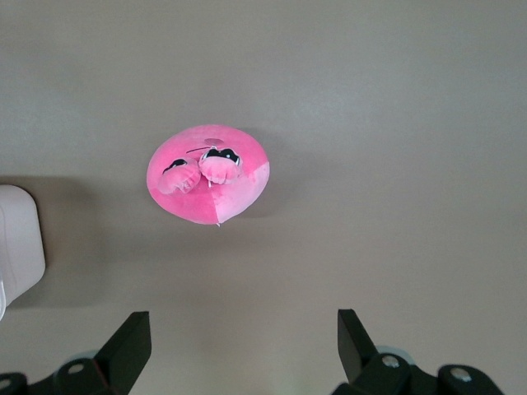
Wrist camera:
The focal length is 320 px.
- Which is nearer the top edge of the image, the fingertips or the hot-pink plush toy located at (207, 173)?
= The hot-pink plush toy located at (207, 173)
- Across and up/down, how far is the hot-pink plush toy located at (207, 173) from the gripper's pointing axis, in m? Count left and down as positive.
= (0.058, -0.064)
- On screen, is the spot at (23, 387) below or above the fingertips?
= Below
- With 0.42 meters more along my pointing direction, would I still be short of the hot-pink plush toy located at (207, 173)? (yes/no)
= No
